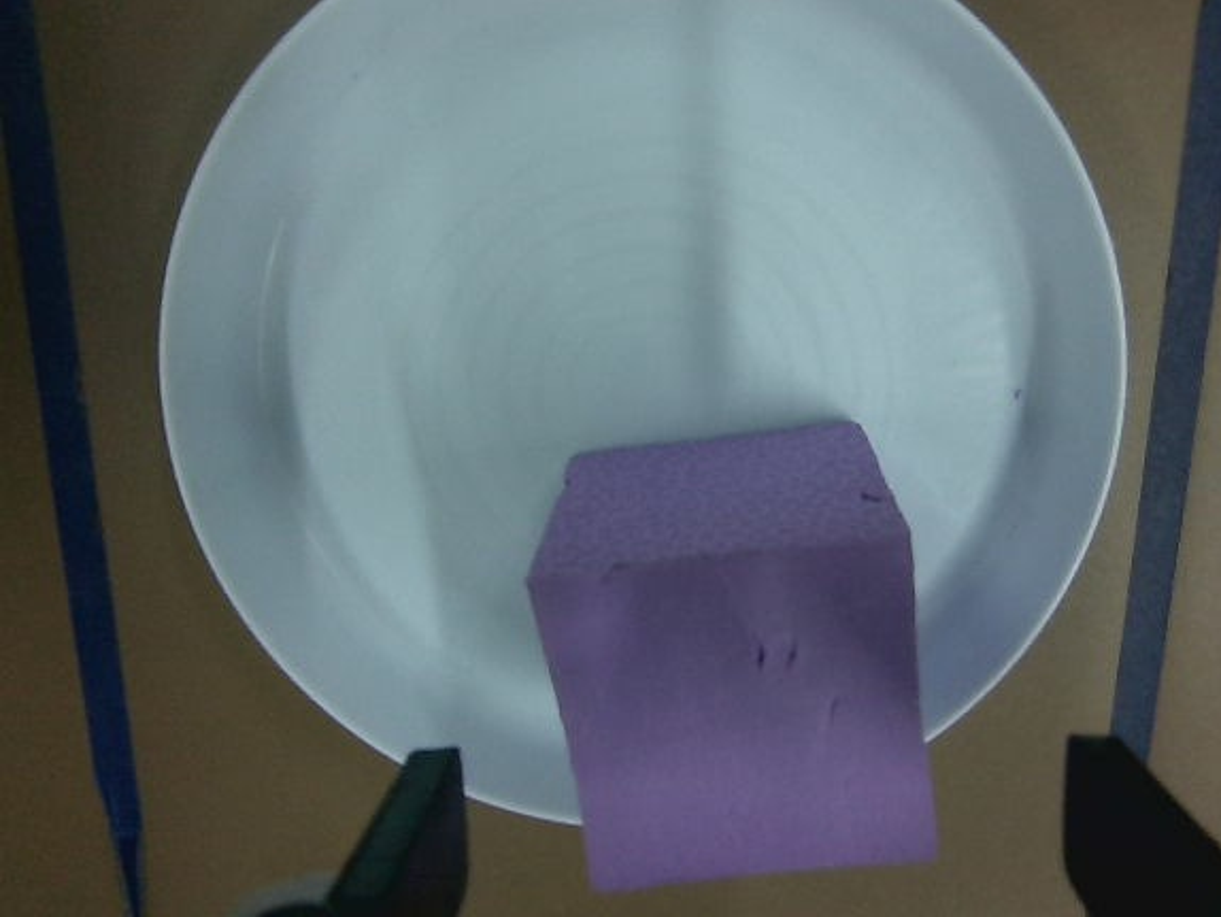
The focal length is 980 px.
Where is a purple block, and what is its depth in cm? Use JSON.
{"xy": [720, 586], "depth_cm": 16.9}
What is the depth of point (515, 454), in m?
0.231
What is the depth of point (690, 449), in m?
0.226
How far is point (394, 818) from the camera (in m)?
0.124
